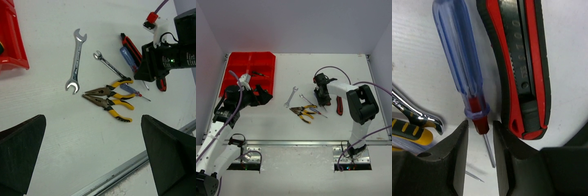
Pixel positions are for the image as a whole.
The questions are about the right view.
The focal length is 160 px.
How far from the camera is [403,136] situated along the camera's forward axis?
0.410ft

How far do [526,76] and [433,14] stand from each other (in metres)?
0.067

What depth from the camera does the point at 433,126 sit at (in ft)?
0.464

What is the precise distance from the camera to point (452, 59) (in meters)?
0.094

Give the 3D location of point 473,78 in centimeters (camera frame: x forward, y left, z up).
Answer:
(10.4, 1.1, 1.3)

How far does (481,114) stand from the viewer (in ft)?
0.405

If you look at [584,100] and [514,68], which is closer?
[514,68]

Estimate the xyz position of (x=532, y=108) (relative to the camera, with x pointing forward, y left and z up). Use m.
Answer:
(0.124, -0.032, -0.008)

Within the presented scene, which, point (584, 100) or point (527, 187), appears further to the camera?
point (584, 100)

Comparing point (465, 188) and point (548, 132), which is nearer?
point (548, 132)

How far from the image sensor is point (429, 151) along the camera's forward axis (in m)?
0.076

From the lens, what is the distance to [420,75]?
0.384 ft

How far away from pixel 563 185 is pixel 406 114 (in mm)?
132

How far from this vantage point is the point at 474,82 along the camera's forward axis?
0.106 meters

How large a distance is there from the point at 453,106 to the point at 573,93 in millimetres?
104

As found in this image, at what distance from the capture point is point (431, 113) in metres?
0.138

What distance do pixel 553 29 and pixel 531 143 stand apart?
0.381 ft
